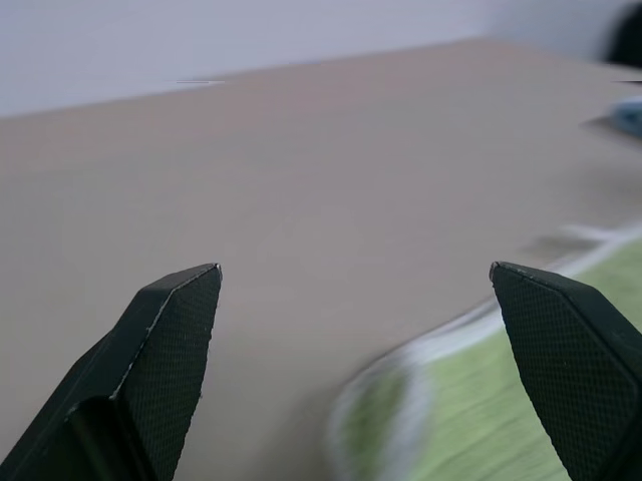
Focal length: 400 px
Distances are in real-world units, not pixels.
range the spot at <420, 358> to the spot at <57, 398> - 6 in
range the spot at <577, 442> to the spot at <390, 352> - 4 in
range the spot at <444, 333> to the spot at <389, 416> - 2 in
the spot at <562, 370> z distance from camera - 3 in
